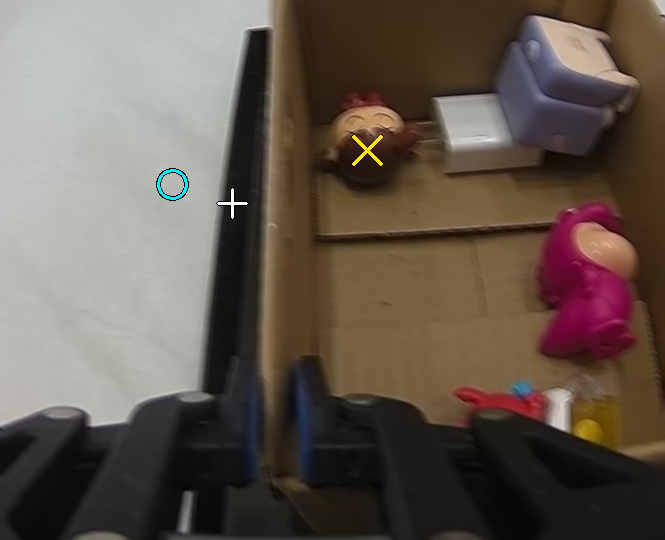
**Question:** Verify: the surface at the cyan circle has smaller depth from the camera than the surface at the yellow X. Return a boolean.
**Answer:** False

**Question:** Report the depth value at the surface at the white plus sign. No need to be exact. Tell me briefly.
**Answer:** That's 268 millimetres.

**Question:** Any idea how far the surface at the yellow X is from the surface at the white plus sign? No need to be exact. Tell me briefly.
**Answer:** They're about 64 millimetres apart.

